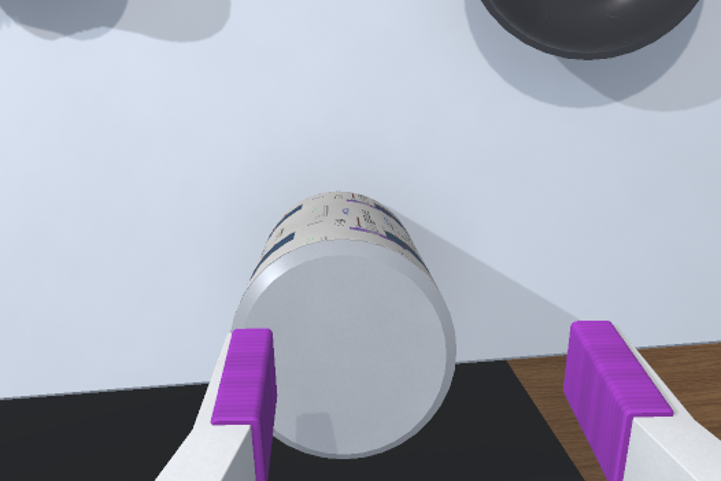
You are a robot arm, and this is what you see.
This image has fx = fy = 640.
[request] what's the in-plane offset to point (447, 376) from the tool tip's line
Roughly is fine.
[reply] 2 cm to the right / 4 cm down
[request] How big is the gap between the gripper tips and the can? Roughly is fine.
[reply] roughly 6 cm
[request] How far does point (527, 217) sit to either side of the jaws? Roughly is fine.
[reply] 7 cm to the right
